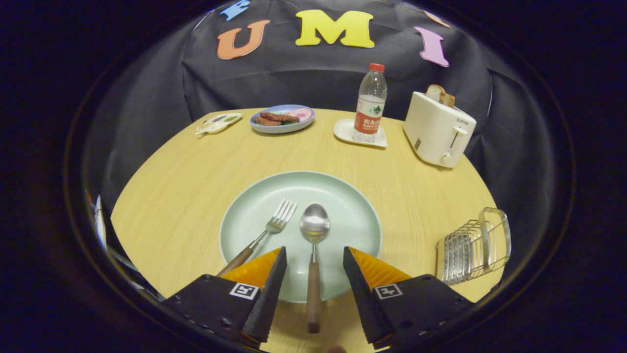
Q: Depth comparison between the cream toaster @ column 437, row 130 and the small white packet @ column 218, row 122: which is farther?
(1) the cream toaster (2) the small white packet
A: 2
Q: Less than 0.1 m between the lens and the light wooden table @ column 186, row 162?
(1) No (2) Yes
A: 1
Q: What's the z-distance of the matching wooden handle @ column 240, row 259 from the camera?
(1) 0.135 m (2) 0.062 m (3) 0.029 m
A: 1
